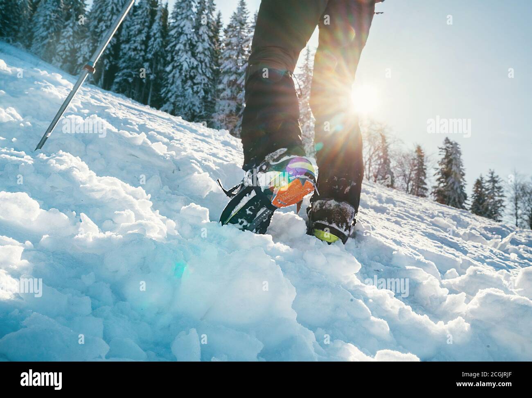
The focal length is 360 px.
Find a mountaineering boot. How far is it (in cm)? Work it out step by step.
Location: (269, 189)
Opposite edges: (223, 225), (308, 158)
Span in the image = sqrt((308 - 223)^2 + (225 - 158)^2) = 108 px
Actual span: about 28.0 cm
Depth = focal length * actual span / span in the image = 360 * 28.0 / 108 = 93.3 cm
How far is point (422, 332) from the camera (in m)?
0.89
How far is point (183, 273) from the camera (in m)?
0.88
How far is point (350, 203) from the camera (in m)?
1.00
